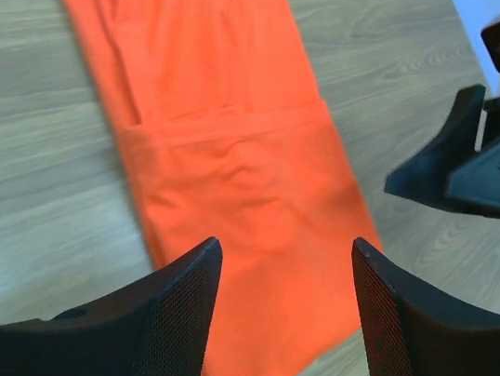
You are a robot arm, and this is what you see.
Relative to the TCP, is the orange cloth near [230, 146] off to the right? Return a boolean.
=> False
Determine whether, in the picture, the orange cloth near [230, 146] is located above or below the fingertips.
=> Above
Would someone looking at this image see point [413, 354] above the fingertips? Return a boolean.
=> False
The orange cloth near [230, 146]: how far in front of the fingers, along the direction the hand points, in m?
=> 0.120
